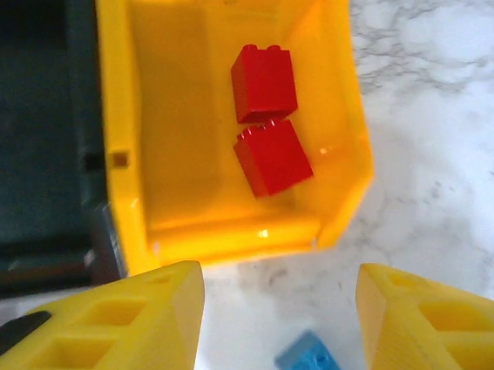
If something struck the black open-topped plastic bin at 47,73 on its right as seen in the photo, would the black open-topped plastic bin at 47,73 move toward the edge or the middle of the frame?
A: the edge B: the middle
A

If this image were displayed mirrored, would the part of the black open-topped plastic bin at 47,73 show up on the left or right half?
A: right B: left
A

